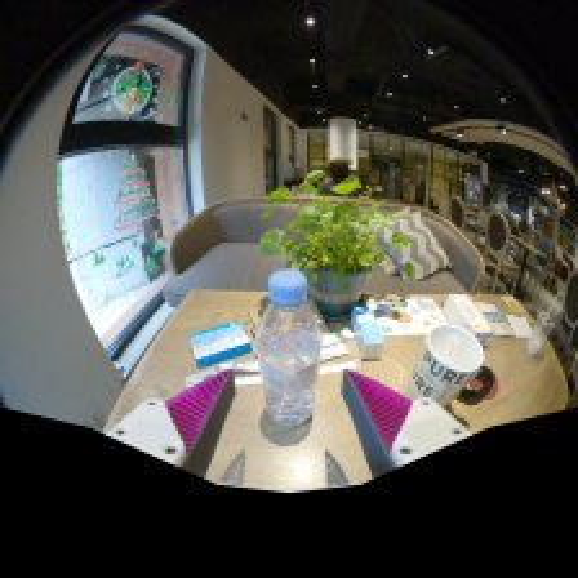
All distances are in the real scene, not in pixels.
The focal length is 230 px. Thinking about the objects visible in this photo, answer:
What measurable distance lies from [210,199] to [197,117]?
724 millimetres

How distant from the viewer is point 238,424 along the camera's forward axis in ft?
0.882

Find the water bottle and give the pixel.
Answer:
(290, 349)

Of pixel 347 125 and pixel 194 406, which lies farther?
pixel 347 125

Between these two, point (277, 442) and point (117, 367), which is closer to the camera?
point (277, 442)

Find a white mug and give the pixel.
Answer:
(450,365)

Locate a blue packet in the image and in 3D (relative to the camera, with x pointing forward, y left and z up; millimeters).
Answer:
(220, 341), at (385, 126, -97)

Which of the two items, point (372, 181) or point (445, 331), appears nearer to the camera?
point (445, 331)

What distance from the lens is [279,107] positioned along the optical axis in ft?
10.759

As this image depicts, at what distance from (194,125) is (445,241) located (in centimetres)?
195.9

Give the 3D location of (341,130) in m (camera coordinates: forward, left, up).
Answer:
(4.037, -1.152, 3.526)

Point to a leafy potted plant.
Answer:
(336, 238)

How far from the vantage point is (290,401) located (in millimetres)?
221

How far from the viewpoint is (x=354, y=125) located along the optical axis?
3.926 metres

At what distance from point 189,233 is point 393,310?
1.124 meters

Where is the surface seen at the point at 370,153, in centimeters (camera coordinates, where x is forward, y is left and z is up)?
(495.4, -212.7, 357.7)

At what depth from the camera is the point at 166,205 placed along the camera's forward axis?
1256 millimetres

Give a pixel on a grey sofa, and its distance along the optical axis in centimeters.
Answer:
[220, 246], 145.5 centimeters

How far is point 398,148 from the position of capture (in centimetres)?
467.6

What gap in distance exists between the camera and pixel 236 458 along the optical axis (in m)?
0.220

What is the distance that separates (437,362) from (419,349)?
20.5cm

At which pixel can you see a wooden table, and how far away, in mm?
(181, 331), 446 mm

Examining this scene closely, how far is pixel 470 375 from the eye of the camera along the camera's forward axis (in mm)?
183
